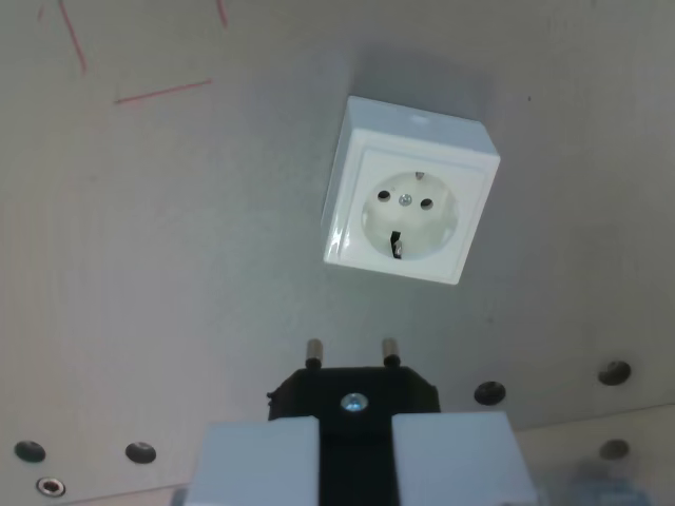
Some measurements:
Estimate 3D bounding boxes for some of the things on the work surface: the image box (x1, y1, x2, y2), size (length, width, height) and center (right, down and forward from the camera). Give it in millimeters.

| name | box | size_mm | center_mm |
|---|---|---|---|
| white power socket | [322, 97, 500, 285] | [59, 59, 50] | [27, -29, 279] |

